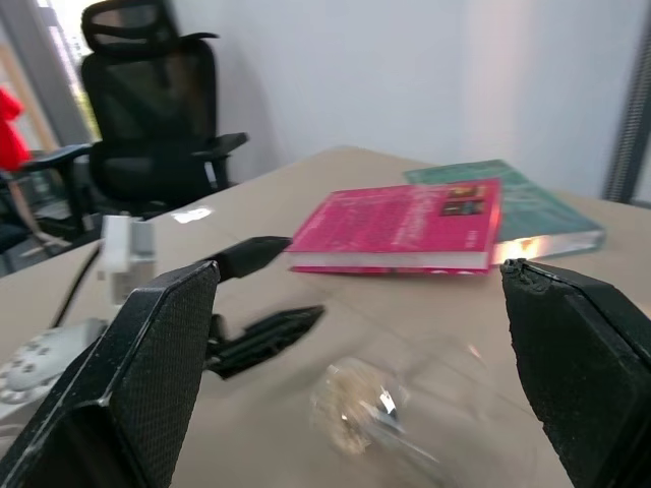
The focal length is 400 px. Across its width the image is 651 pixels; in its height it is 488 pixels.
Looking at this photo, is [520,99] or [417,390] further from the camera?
[520,99]

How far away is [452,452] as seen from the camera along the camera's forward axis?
0.269 metres

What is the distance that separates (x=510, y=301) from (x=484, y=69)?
33.66 inches

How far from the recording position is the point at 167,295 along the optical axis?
7.4 centimetres

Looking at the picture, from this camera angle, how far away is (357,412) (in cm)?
30.7

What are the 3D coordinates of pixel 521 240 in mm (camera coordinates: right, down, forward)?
(220, -3, 443)

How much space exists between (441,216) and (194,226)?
402 mm

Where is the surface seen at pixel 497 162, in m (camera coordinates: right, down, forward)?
(0.286, -0.133, 0.654)

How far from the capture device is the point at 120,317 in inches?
2.72

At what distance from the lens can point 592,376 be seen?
65mm

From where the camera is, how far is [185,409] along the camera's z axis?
0.254 ft

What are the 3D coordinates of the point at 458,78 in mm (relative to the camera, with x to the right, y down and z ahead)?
(288, -352, 850)

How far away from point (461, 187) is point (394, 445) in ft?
1.075

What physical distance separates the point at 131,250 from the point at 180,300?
6.67 inches

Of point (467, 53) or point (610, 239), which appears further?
point (467, 53)

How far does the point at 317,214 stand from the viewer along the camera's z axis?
0.556 m

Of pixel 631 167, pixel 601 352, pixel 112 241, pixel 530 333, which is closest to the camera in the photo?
pixel 601 352

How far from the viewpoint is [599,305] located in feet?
0.225

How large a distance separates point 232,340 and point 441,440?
16.2 centimetres

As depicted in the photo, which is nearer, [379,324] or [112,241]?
[112,241]

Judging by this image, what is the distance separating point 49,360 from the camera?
9.58 inches

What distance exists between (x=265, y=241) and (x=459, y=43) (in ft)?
2.390

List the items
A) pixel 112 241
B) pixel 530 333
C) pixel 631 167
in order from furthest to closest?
pixel 631 167 → pixel 112 241 → pixel 530 333
